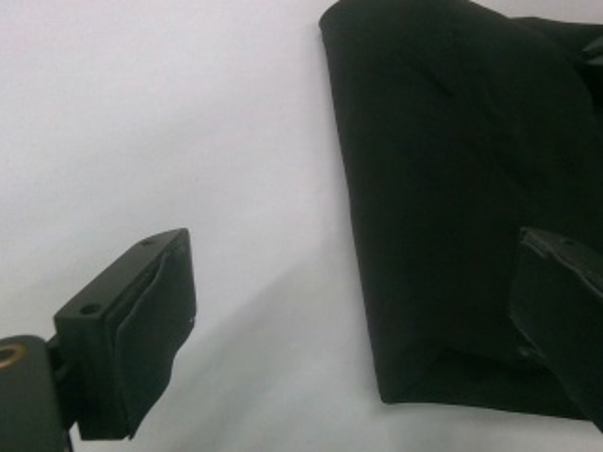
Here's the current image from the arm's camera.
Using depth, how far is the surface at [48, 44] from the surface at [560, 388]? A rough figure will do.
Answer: 25 centimetres.
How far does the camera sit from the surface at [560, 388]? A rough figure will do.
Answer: 13 centimetres.
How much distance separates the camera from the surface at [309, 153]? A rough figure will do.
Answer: 18 centimetres.
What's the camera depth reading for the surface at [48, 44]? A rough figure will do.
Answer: 19 centimetres.
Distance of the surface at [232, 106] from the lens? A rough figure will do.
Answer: 18 centimetres.
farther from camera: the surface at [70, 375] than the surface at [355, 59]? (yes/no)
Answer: No.
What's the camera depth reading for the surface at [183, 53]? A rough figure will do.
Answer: 20 centimetres.
